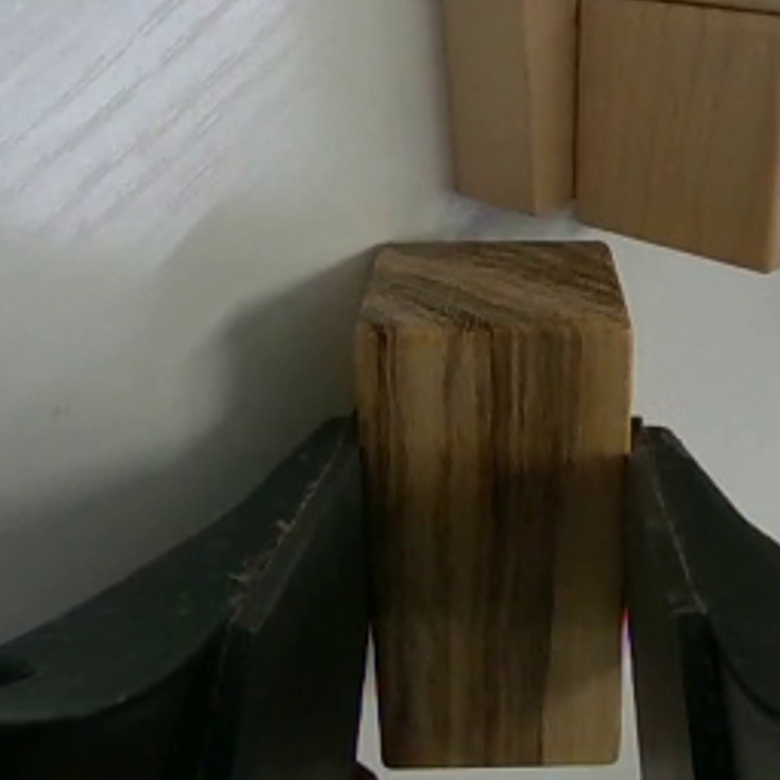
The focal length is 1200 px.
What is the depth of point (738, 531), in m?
0.105
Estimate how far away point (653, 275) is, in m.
0.198
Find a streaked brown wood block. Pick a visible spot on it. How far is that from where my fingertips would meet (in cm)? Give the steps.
Where the fingertips would meet: pixel (496, 455), depth ~ 14.9 cm
Streaked brown wood block: pixel (495, 348), depth ~ 12.6 cm
Ahead = object depth - fingertip depth = 12.6 - 14.9 = -2.3 cm
Right of the fingertips ~ 0.1 cm
Down from the fingertips ~ -1.4 cm
Distance = sqrt(ahead**2 + right**2 + down**2) = sqrt((-2.3)**2 + 0.1**2 + (-1.4)**2) = 2.7 cm
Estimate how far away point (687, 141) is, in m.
0.145
